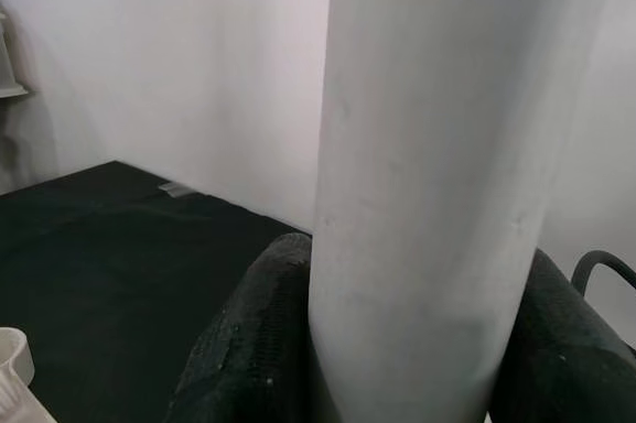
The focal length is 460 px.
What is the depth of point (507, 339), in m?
0.067
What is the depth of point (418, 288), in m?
0.057
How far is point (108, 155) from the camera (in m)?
0.836
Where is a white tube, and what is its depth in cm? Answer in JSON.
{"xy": [459, 34], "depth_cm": 5.2}
